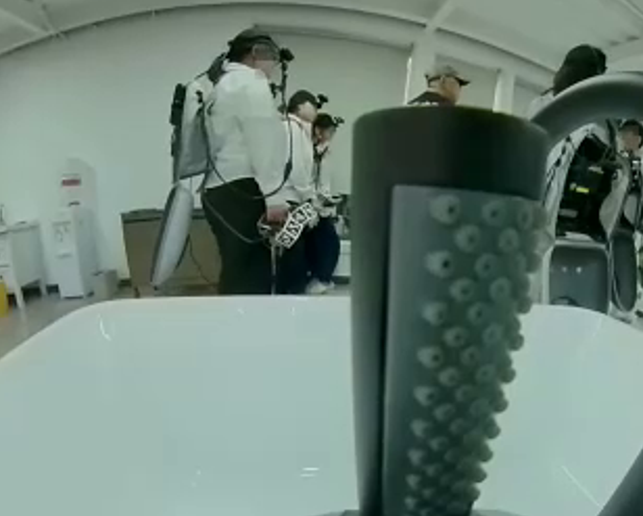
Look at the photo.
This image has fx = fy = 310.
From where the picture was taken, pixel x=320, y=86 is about 3.19 m away.
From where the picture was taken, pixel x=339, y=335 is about 0.71 m away.
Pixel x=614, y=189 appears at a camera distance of 0.87 m.
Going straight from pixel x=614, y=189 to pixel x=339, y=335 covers 1.10 m.
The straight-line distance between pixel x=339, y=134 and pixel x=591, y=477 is 3.37 m.
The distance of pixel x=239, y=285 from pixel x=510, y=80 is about 3.57 m.
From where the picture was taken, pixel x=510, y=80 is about 3.09 m away.
